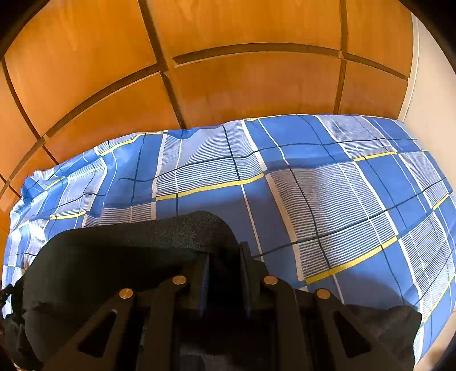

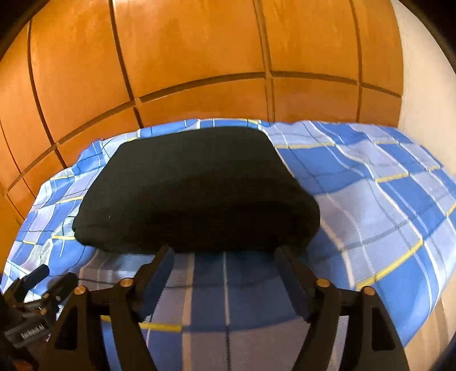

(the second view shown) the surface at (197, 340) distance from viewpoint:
11.8 centimetres.
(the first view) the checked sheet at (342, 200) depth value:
20.0 centimetres.
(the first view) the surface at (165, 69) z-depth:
22.5 centimetres.
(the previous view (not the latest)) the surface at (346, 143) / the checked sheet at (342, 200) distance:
13.4 centimetres.
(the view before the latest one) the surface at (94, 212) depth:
24.8 centimetres.
